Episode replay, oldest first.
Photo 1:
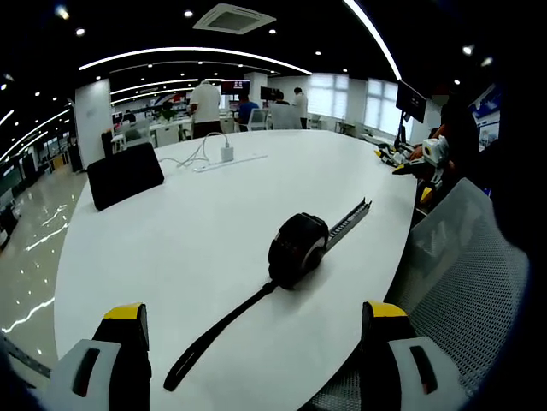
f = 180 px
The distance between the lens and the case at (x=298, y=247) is 7.8 in.
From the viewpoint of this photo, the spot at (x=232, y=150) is 23.9 in away.
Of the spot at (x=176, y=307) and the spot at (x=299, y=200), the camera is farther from the spot at (x=299, y=200).
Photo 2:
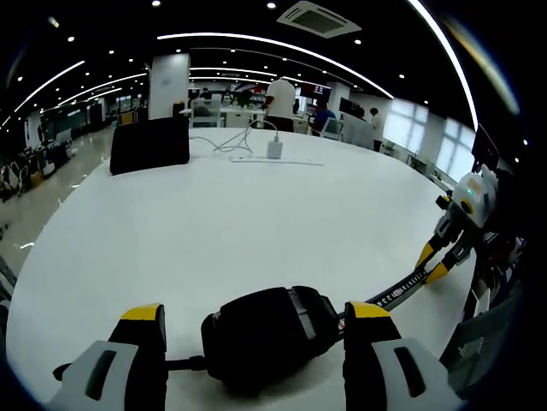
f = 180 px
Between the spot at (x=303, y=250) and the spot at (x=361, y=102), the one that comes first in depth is the spot at (x=303, y=250).
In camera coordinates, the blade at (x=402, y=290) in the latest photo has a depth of 6.7 in.
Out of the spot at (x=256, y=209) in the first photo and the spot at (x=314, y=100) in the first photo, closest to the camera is the spot at (x=256, y=209) in the first photo.
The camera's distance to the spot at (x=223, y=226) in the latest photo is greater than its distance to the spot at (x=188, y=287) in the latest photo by 3.0 in.
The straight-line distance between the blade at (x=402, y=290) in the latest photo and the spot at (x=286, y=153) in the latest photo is 18.3 in.
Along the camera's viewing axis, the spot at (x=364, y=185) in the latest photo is 16.3 in out.
